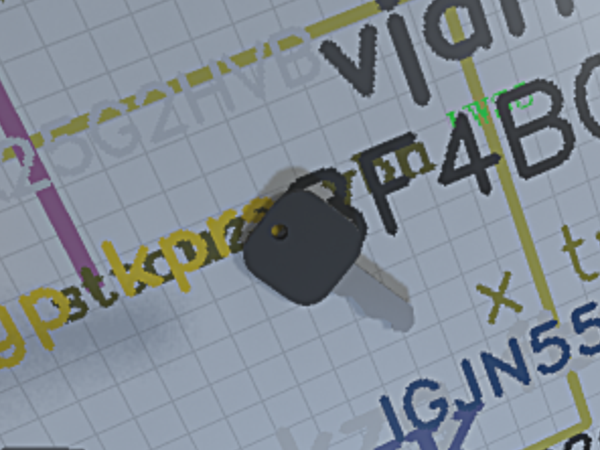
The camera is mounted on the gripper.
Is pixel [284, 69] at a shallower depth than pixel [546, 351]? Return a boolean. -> True
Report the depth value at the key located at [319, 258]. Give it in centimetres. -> Roughly 15.9 centimeters.
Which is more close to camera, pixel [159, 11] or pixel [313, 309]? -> Pixel [159, 11].
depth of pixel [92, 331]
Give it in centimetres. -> Roughly 16.2 centimeters.
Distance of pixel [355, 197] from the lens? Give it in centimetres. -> Roughly 15.9 centimeters.
